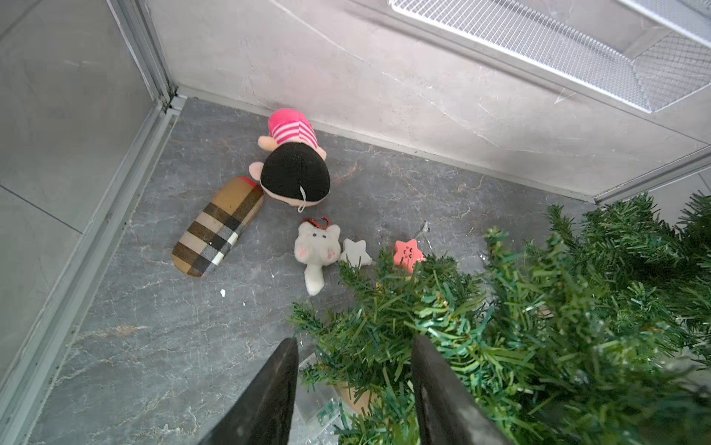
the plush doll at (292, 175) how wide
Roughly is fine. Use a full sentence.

The estimated width of the plush doll at (292, 175) is 14 cm.

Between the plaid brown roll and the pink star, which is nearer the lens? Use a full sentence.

Between the pink star and the plaid brown roll, the lens is nearest to the plaid brown roll.

